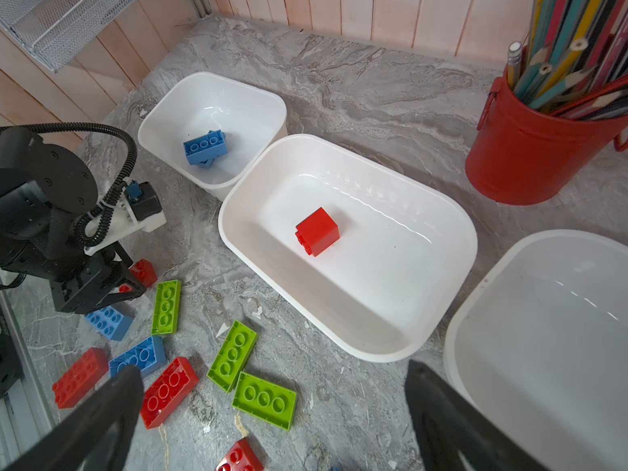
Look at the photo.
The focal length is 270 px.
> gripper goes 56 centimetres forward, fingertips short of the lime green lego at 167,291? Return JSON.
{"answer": false}
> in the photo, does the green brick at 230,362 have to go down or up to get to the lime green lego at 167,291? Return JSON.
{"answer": "up"}
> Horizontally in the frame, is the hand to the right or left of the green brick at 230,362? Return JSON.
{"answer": "right"}
